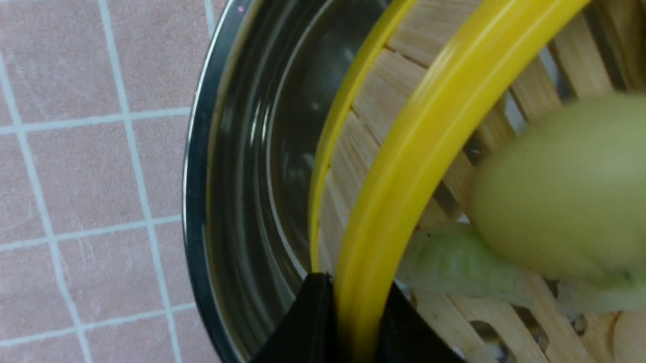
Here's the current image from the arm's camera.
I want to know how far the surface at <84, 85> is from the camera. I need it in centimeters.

Roughly 18.1 centimeters

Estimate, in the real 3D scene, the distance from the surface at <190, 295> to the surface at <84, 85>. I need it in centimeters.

Roughly 10.7 centimeters

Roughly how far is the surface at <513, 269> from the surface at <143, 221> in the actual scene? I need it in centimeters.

Roughly 15.6 centimeters

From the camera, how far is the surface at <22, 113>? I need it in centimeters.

Roughly 17.7 centimeters

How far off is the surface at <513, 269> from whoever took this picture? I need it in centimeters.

Roughly 13.4 centimeters

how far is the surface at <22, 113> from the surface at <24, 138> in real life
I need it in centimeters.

Roughly 1.0 centimeters

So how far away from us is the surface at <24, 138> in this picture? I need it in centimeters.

Roughly 18.0 centimeters

